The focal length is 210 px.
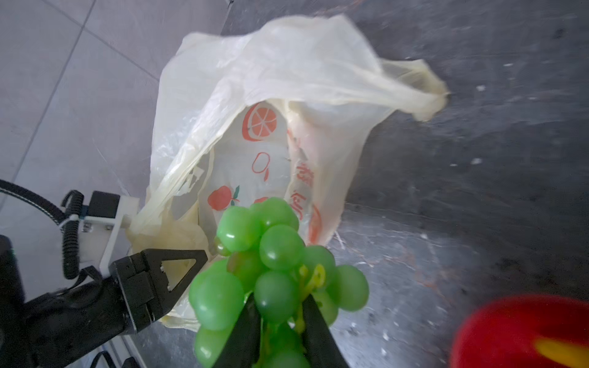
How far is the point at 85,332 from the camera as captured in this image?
18.1cm

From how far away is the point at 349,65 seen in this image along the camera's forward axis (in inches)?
6.53

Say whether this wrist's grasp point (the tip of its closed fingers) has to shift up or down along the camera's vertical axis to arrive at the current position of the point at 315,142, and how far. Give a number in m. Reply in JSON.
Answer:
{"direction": "up", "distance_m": 0.093}

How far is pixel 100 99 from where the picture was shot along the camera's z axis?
40.2 cm

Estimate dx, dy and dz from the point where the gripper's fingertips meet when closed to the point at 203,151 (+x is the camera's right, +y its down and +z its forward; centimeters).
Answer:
(-7.6, -8.1, 10.8)

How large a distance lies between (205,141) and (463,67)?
0.886ft

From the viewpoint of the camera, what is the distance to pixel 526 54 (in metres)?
0.188

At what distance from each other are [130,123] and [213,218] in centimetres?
30.3

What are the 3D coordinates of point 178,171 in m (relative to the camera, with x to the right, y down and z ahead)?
(-0.106, -0.012, 0.211)

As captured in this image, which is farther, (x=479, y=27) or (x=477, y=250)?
(x=479, y=27)

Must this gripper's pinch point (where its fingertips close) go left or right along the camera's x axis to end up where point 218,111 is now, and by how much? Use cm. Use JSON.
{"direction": "left", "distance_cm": 5.9}

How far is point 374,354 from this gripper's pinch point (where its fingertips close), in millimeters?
164

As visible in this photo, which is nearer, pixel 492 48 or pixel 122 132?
pixel 492 48

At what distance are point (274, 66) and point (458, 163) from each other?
0.626 feet

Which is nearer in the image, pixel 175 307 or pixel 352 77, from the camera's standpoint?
pixel 352 77

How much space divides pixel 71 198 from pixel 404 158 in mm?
356

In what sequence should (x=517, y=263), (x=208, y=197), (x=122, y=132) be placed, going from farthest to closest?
(x=122, y=132), (x=208, y=197), (x=517, y=263)

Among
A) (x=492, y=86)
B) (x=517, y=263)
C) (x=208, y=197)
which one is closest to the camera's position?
(x=517, y=263)

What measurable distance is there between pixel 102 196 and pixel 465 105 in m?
0.392

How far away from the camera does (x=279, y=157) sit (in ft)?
0.979

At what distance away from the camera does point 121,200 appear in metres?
0.240

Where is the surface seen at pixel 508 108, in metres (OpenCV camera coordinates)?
(0.204, -0.063, 0.186)

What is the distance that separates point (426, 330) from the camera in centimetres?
17.9

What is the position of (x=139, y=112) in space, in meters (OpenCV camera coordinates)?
(-0.314, -0.149, 0.456)

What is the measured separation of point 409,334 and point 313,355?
179 mm

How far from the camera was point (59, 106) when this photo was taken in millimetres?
364

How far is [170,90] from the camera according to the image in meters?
0.241
